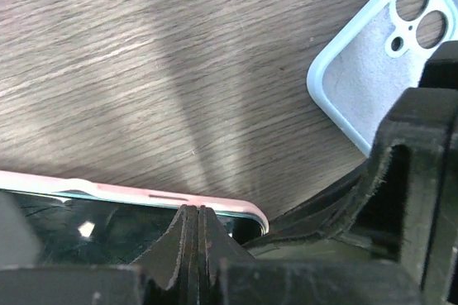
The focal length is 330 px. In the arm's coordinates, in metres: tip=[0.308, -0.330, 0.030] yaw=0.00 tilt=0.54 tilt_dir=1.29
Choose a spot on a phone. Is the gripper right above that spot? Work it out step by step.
Phone: pixel (2, 217)
Spot straight below the gripper: (191, 197)
Gap right in the picture ≈ -0.088 m
Gap up in the picture ≈ -0.002 m
Picture right, in the arm's axes = (cos(yaw), sin(yaw)) = (cos(0.00), sin(0.00)) = (1.000, 0.000)
Picture up, in the arm's axes = (-sin(yaw), cos(yaw)) = (0.000, 1.000)
Move = gap right * picture right + gap up * picture up = -0.088 * (1.000, 0.000) + (-0.002) * (0.000, 1.000) = (-0.088, -0.002) m
Target = tip + move = (0.308, -0.330) + (-0.088, -0.002) = (0.220, -0.332) m
Distance to move = sqrt((-0.088)^2 + (-0.002)^2) = 0.088 m
Lined up (within 0.02 m)? 0.088 >= 0.02, so no
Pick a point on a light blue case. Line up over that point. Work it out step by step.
Light blue case: pixel (358, 77)
Spot straight below the gripper: (191, 197)
Gap right in the picture ≈ 0.078 m
Gap up in the picture ≈ 0.059 m
Picture right, in the arm's axes = (cos(yaw), sin(yaw)) = (cos(0.00), sin(0.00)) = (1.000, 0.000)
Picture up, in the arm's axes = (-sin(yaw), cos(yaw)) = (0.000, 1.000)
Move = gap right * picture right + gap up * picture up = 0.078 * (1.000, 0.000) + 0.059 * (0.000, 1.000) = (0.078, 0.059) m
Target = tip + move = (0.308, -0.330) + (0.078, 0.059) = (0.386, -0.271) m
Distance to move = sqrt(0.078^2 + 0.059^2) = 0.098 m
Already lined up (within 0.02 m)? 0.098 >= 0.02, so no
